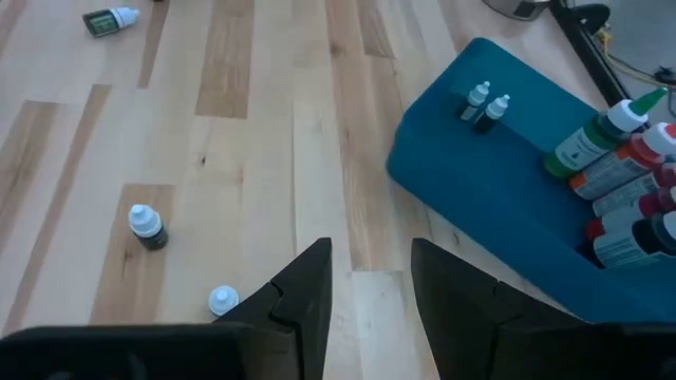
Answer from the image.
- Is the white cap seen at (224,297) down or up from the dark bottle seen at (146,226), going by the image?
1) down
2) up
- 1
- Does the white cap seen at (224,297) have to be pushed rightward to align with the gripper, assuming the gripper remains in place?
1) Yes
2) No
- 1
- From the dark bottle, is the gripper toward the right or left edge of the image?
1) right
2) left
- 1
